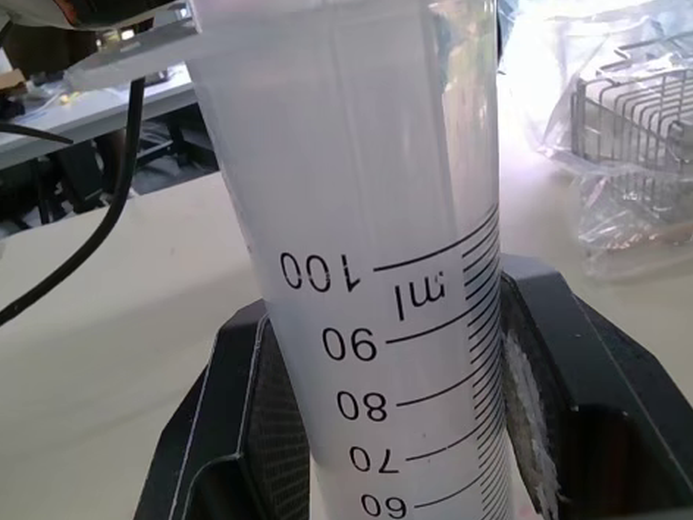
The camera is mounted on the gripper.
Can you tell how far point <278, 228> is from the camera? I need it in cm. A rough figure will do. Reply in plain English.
The camera is separated from point <278, 228> by 7 centimetres.

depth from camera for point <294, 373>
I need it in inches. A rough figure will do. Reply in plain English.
Point <294, 373> is at a depth of 3 inches.

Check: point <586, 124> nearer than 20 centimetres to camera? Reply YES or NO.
NO

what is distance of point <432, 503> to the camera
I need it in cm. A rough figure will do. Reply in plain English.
From where the picture was taken, point <432, 503> is about 8 centimetres away.

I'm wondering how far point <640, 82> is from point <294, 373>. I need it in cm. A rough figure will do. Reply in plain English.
Measured in 3D, the distance from point <294, 373> to point <640, 82> is 38 centimetres.

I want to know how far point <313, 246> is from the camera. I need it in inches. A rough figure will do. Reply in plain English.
Point <313, 246> sits 3 inches from the camera.

